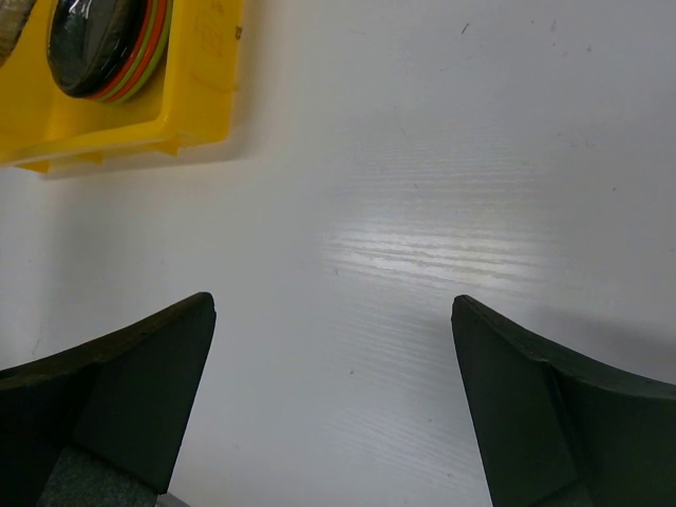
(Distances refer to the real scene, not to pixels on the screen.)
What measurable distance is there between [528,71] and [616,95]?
43mm

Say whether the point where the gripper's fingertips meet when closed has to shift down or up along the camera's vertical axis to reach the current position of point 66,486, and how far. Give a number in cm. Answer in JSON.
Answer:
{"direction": "down", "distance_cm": 2.3}

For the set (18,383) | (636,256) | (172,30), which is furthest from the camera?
(172,30)

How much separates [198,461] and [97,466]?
0.270 metres

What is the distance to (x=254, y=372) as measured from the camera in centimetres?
29.2

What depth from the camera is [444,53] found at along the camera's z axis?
23.7 cm

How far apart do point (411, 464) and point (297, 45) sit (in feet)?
0.934

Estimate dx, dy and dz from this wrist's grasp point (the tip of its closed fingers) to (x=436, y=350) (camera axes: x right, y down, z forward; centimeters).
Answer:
(5.4, 3.4, 7.4)

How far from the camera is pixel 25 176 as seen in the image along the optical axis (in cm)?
53.8

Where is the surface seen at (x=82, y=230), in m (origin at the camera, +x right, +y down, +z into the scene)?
(-0.286, -0.021, 0.444)

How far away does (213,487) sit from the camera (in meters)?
0.303

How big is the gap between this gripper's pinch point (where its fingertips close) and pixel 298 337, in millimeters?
133

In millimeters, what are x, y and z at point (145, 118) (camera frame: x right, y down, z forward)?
(-193, -126, 392)

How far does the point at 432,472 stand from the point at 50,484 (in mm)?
192

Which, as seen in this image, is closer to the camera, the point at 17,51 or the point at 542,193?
the point at 542,193

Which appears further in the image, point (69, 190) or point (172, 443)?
point (69, 190)

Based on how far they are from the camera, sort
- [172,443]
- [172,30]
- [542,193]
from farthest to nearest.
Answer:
1. [172,30]
2. [542,193]
3. [172,443]

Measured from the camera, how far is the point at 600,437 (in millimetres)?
62

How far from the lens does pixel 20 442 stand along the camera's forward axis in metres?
0.062

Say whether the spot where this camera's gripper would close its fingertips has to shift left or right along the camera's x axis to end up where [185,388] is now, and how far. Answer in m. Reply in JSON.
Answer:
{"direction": "left", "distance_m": 0.043}

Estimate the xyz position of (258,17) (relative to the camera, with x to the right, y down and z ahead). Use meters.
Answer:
(-0.070, -0.184, 0.324)

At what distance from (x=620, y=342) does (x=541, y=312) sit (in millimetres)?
34

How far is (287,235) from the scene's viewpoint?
0.942 ft

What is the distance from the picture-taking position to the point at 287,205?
0.950ft

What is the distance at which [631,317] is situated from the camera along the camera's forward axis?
0.178 meters

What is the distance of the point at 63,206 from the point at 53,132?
10.4cm

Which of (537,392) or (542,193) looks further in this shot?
(542,193)
